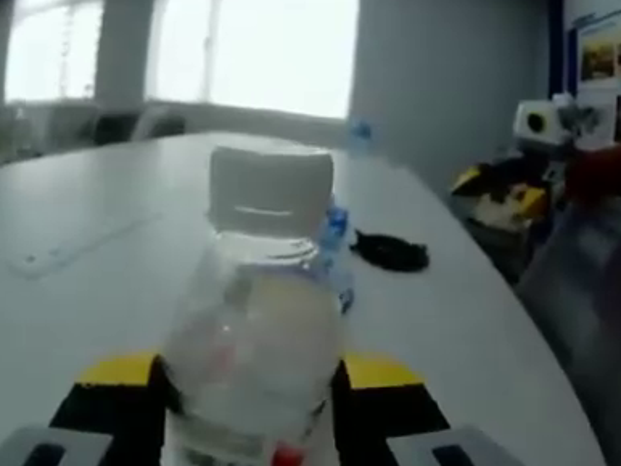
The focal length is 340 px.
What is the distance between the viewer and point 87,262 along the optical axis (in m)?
0.330

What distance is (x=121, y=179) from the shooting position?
689 mm

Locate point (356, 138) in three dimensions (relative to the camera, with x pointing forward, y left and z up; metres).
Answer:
(1.706, -0.246, 0.477)

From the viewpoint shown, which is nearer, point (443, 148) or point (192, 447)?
point (192, 447)

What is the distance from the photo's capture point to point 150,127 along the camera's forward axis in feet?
4.615

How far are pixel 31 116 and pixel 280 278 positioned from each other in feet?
9.349

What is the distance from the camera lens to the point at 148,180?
715mm

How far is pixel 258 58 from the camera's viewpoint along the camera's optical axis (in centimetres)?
234.8

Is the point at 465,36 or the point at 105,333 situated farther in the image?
the point at 465,36

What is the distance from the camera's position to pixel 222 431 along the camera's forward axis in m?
0.088

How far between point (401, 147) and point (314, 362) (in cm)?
249.7

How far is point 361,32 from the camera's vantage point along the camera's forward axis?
217.0 cm

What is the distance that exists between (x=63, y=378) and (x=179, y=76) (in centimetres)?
284.1

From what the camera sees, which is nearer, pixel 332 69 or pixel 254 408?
pixel 254 408

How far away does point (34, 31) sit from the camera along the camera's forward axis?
7.907 ft

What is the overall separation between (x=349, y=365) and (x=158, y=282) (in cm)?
28.5

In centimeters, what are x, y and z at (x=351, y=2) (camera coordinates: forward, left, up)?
(210.4, -38.5, 168.1)
